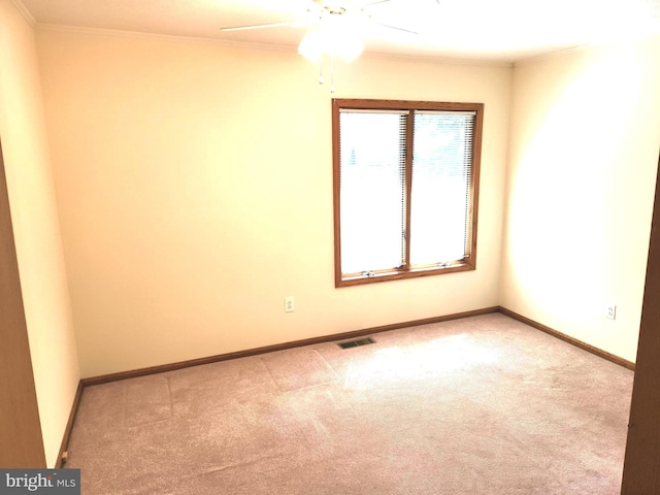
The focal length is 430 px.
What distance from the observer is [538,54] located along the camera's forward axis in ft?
11.7

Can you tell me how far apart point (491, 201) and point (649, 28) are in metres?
1.76

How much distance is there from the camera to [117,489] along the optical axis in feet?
6.74

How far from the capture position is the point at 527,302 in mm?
4066

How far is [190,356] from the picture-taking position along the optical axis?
131 inches

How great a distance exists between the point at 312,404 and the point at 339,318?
1.10m

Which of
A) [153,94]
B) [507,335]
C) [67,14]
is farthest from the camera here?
[507,335]

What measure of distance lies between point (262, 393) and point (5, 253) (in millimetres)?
1982

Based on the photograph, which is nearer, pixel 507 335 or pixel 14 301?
pixel 14 301

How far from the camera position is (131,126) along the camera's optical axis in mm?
2902

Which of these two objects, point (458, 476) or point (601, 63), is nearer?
point (458, 476)

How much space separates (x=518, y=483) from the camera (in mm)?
2049

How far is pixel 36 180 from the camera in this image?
91.5 inches

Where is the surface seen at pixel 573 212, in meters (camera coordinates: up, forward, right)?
(0.28, 3.53, 1.99)

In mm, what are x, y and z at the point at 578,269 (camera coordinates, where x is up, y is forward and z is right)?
(-182, 3539, 2031)

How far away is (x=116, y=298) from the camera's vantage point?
3.05 meters

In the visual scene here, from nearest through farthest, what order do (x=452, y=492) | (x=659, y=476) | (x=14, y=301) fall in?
(x=659, y=476), (x=14, y=301), (x=452, y=492)

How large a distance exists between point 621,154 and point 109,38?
3.59 meters

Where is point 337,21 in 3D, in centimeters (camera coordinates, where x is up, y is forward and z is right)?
(105, 200, 4)

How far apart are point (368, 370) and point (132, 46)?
2758 millimetres

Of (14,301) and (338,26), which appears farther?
(338,26)

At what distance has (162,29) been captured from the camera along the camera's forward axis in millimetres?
2742

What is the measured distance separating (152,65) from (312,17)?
1182 mm
